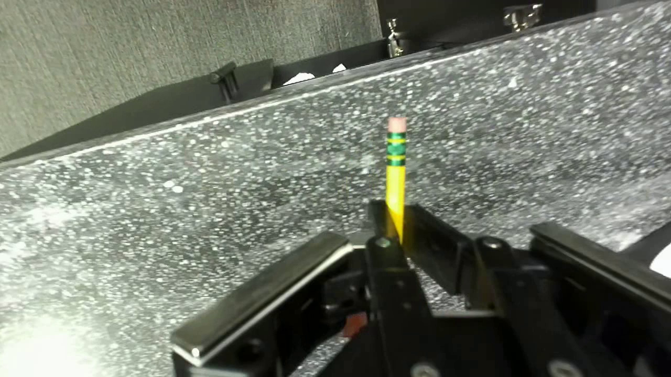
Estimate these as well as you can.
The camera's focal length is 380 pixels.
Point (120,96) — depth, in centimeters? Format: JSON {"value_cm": 105.4}
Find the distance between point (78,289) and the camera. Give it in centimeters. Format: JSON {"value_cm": 30.7}
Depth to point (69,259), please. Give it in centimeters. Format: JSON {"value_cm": 29.4}
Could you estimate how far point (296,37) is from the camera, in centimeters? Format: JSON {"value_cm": 104.1}
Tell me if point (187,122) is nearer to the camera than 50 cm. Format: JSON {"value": true}
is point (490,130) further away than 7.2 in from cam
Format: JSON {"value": true}
